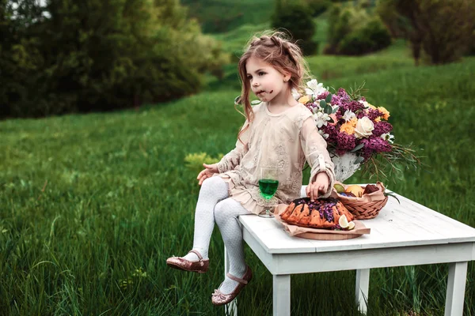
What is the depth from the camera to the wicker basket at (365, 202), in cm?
211.5
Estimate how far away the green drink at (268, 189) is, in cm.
207.2
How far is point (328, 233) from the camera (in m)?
1.814
